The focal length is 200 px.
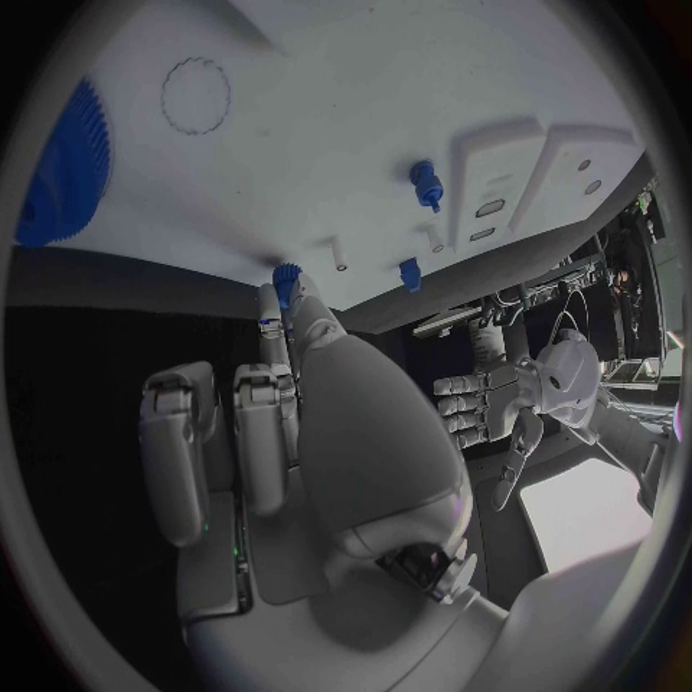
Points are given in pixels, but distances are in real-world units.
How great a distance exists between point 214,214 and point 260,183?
28mm

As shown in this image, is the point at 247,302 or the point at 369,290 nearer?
the point at 247,302

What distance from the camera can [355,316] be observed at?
0.369m

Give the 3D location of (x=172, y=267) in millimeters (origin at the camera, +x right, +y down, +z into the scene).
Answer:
(-116, -43, 101)

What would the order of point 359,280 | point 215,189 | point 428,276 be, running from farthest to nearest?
point 428,276, point 359,280, point 215,189

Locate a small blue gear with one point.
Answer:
(286,278)

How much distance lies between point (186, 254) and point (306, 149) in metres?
0.088

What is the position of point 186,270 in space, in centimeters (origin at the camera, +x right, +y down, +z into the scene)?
(-11.3, -4.5, 11.3)

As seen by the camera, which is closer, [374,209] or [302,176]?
[302,176]

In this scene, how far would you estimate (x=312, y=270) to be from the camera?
6.43 inches

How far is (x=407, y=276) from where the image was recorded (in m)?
0.192

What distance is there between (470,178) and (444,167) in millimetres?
19

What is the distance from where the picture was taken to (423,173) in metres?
0.083

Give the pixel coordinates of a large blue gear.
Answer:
[65,166]

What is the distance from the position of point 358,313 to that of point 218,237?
28.4 cm

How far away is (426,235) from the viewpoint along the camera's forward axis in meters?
0.148

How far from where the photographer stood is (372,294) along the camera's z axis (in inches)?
10.36

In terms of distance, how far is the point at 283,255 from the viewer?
0.433 ft

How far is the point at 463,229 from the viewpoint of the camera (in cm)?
14.1
